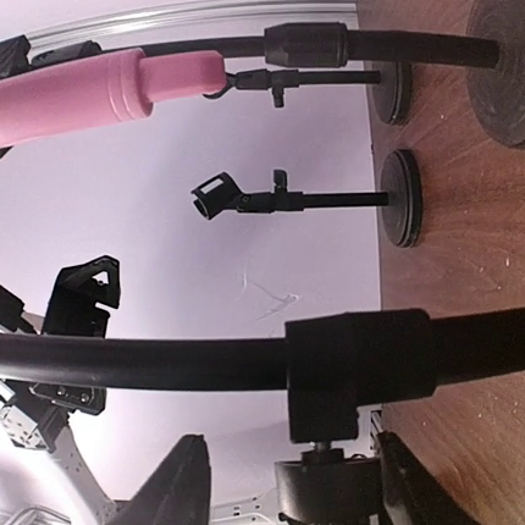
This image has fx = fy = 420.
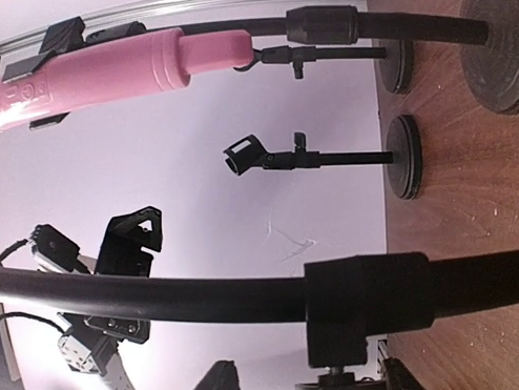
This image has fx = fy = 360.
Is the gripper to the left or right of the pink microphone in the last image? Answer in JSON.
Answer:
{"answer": "right"}
